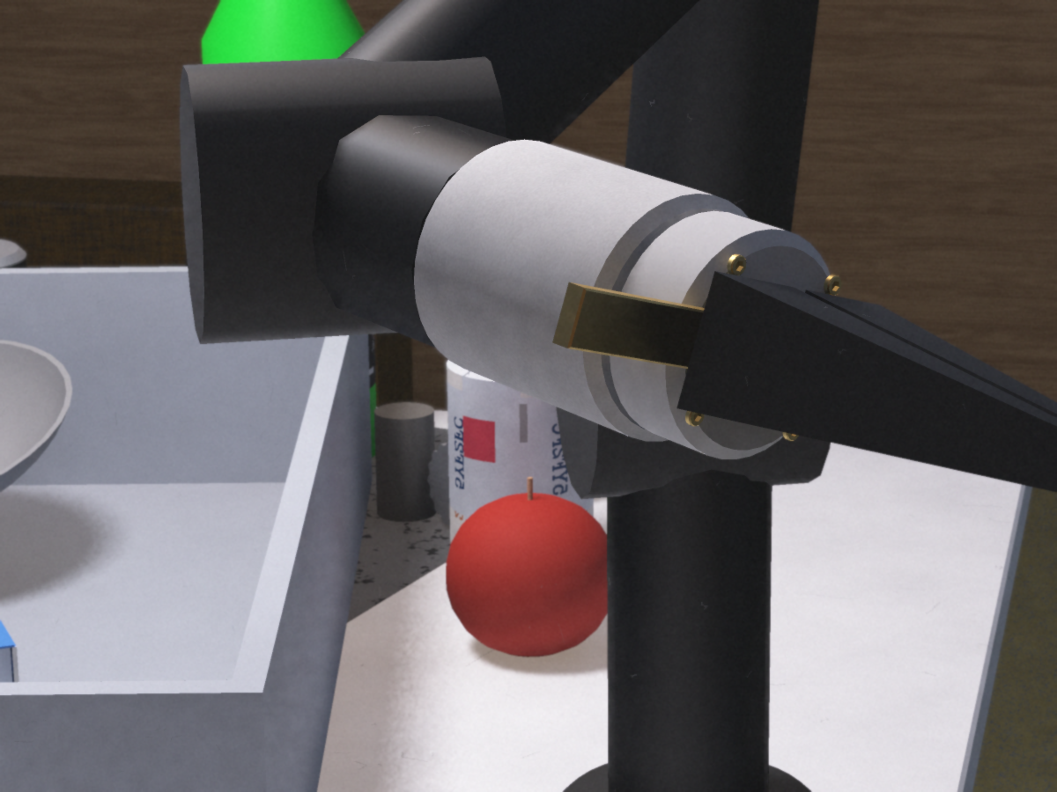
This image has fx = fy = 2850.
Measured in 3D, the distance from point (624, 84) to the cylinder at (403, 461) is 2.58 m.
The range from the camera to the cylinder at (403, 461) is 1.46 m.
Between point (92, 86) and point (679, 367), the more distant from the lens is point (92, 86).
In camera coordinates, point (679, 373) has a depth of 0.65 m.
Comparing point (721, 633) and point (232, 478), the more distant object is point (232, 478).
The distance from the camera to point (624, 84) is 3.99 m.
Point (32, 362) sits 1.42 m from the camera.
